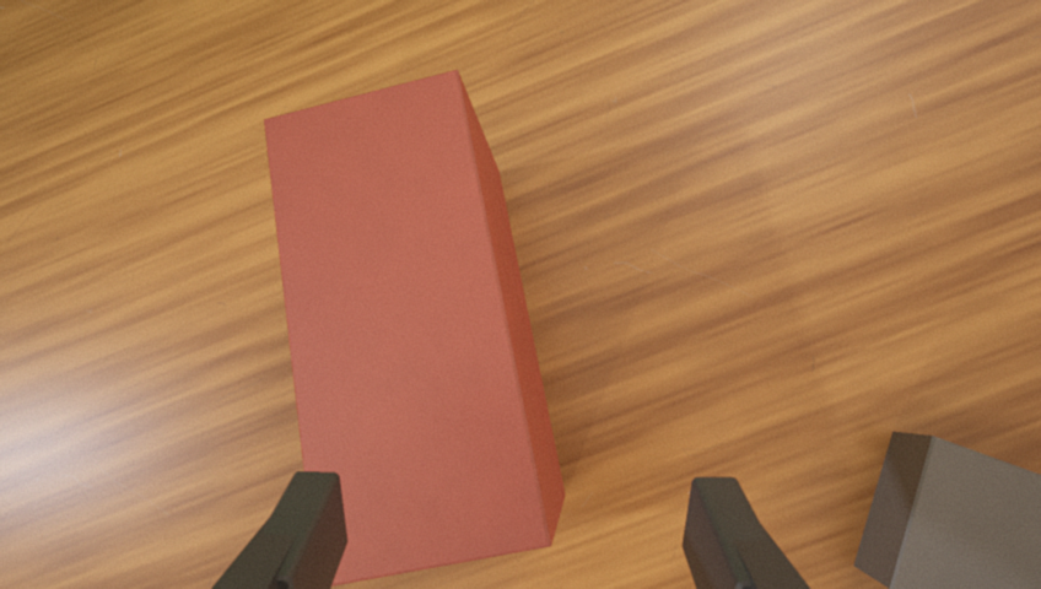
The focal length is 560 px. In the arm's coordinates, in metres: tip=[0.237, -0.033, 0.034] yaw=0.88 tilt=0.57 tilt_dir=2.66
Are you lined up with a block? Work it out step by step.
Block: at (951, 519)
Spot straight below the gripper: (532, 485)
Gap right in the picture ≈ 0.124 m
Gap up in the picture ≈ -0.013 m
Picture right, in the arm's axes = (cos(yaw), sin(yaw)) = (cos(0.88), sin(0.88)) = (0.637, 0.771)
Picture up, in the arm's axes = (-sin(yaw), cos(yaw)) = (-0.771, 0.637)
Move = gap right × picture right + gap up × picture up = 0.124 × (0.637, 0.771) + (-0.013) × (-0.771, 0.637) = (0.089, 0.087) m
Target = tip + move = (0.237, -0.033) + (0.089, 0.087) = (0.326, 0.054) m
Length of the move = √(0.089² + 0.087²) = 0.124 m
Lined up (within 0.02 m)? 0.124 ≥ 0.02, so no
